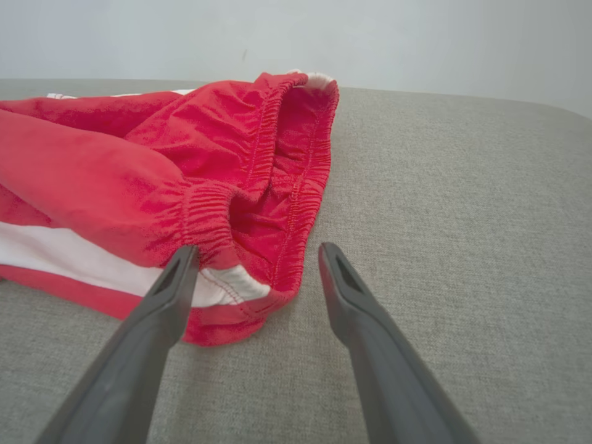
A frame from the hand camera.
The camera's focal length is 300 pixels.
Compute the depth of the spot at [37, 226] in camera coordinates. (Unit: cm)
About 16 centimetres.
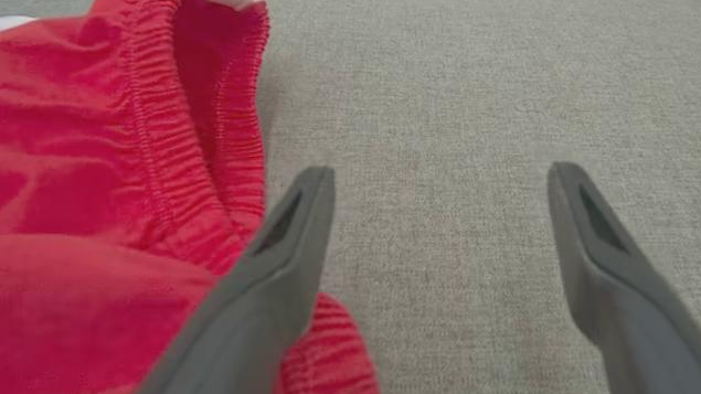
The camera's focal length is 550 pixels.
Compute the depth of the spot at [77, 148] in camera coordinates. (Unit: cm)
About 18 centimetres.
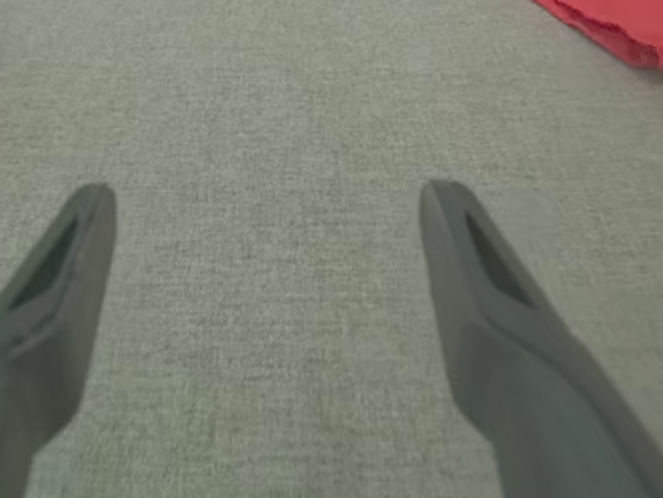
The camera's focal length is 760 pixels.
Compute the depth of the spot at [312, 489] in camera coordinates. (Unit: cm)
About 18 centimetres.
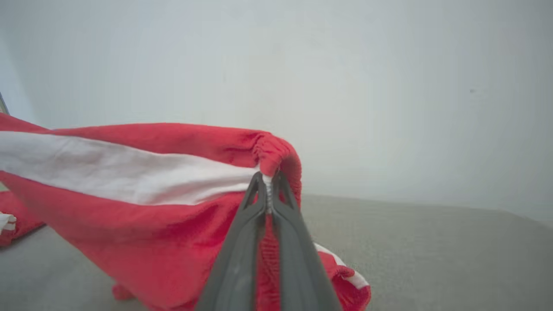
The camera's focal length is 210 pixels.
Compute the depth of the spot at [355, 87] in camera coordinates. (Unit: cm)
About 50 centimetres.
